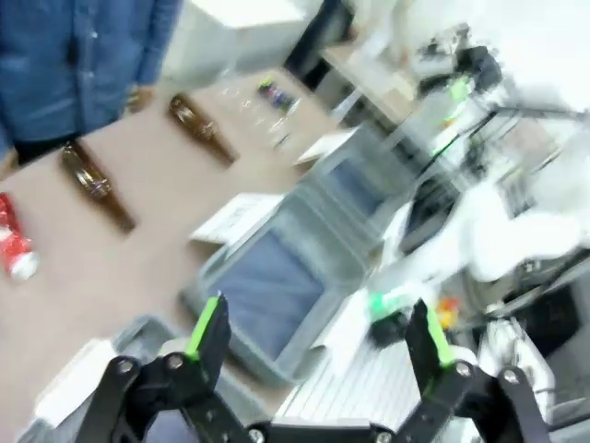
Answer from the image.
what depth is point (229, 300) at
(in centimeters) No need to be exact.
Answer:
53 centimeters.
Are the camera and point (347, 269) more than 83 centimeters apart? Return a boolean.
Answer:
False
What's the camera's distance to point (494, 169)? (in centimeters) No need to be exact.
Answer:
195 centimeters.
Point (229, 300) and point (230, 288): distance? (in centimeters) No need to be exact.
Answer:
2 centimeters.
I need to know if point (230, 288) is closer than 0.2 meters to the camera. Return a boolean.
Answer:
False
